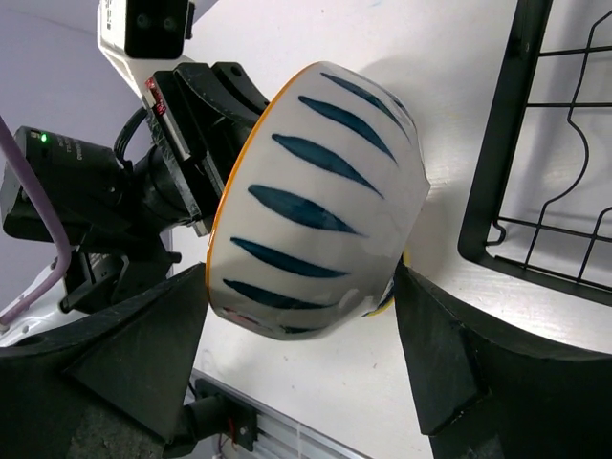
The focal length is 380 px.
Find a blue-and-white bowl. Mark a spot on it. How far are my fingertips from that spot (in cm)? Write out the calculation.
Where the fingertips would meet: at (299, 274), depth: about 14.9 cm
Blue-and-white bowl: at (328, 185), depth: about 10.4 cm
Forward = object depth - fingertip depth = 10.4 - 14.9 = -4.5 cm
Right of the fingertips: about 1.0 cm
Down from the fingertips: about -3.0 cm
Straight-line distance = sqrt(forward^2 + right^2 + down^2) = sqrt((-4.5)^2 + 1.0^2 + (-3.0)^2) = 5.5 cm
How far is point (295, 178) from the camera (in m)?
0.104
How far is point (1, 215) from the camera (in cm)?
22.1
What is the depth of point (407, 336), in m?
0.126
